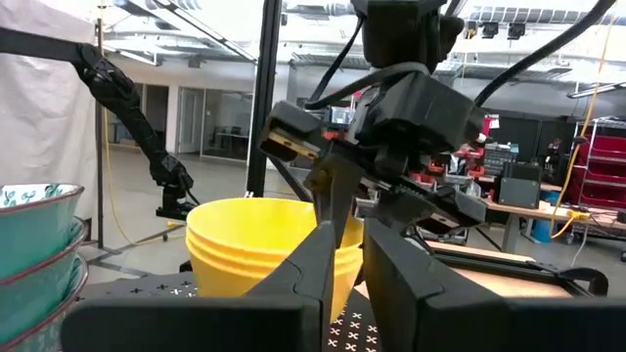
The 3D distance between the spot at <605, 126> and the spot at <193, 91> comes to 6.13 m.
From the viewpoint of this photo, the spot at <522, 243> is 3.85 m away.
The depth of the spot at <605, 126> is 4.22 m.
The depth of the spot at <566, 103> is 4.66 m.
